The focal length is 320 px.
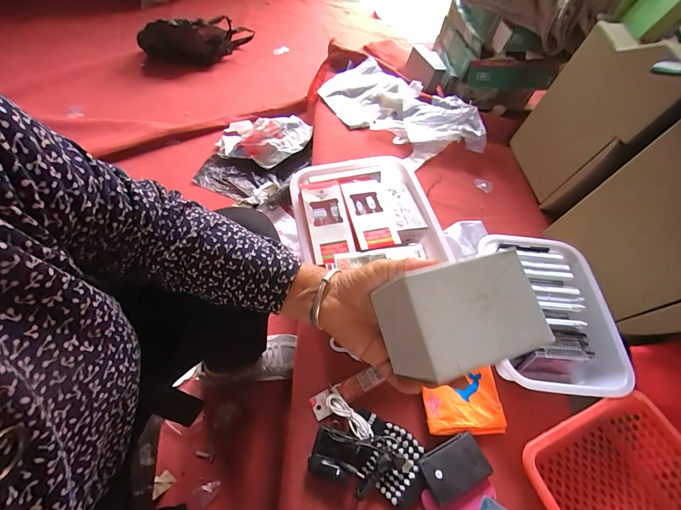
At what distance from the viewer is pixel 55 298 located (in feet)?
0.644

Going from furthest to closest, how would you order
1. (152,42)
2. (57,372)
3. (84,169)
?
(152,42) > (84,169) > (57,372)

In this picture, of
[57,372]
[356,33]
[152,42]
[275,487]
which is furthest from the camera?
[356,33]

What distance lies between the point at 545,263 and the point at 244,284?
1.865 feet

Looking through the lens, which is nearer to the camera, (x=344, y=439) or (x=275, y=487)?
(x=344, y=439)

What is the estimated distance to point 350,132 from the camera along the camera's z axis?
0.897 m

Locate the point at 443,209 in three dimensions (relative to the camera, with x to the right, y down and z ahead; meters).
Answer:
(0.258, -0.114, 0.792)

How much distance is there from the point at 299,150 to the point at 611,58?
78.3cm

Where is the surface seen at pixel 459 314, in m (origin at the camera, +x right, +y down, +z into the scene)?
(0.079, 0.040, 0.210)

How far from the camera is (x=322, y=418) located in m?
0.509

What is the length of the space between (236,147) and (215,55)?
1.807 ft

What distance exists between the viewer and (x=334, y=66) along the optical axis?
3.599 ft

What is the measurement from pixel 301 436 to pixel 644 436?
53.7 cm

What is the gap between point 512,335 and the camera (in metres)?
0.209

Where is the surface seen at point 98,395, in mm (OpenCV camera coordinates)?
(-175, 102, 229)

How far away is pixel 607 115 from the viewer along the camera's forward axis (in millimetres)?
706

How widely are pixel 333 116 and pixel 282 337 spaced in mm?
641

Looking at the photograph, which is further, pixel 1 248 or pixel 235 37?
pixel 235 37

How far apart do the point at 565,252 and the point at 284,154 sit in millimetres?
786

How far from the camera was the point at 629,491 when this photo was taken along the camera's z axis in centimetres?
47.9

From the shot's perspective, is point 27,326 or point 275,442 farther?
point 275,442

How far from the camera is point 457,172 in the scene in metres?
0.846

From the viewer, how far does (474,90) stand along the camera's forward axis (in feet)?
3.365
